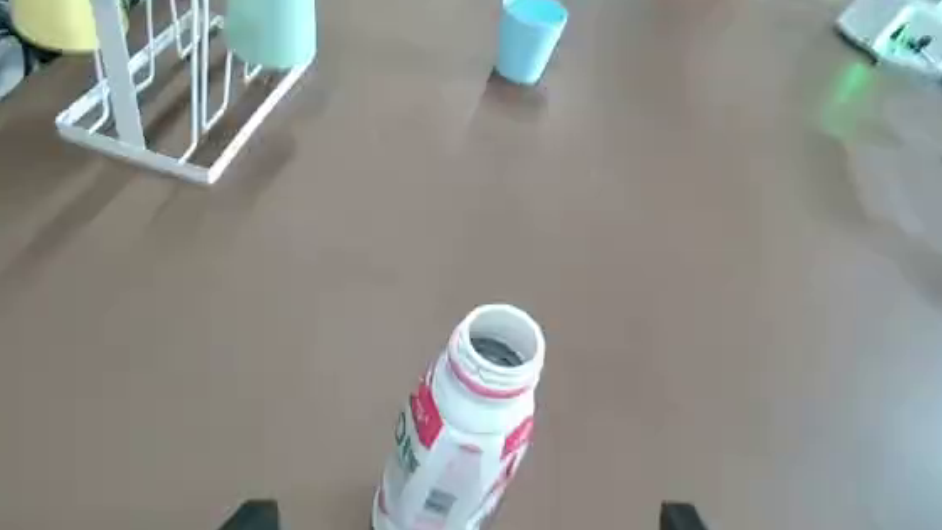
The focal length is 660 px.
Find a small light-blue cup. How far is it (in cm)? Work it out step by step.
Pixel: (534, 17)
Edge pixels: (499, 30), (555, 44)
Size in the image = √((555 - 499)² + (44 - 30)²) = 58 px
Actual size ≈ 6.7 cm
Distance = focal length × actual size / size in the image = 660 × 6.7 / 58 = 76.2 cm
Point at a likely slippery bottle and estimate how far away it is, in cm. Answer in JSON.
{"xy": [463, 429], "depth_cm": 28.2}
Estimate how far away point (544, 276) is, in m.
0.584
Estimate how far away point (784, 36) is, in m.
1.117
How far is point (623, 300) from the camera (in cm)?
59.2
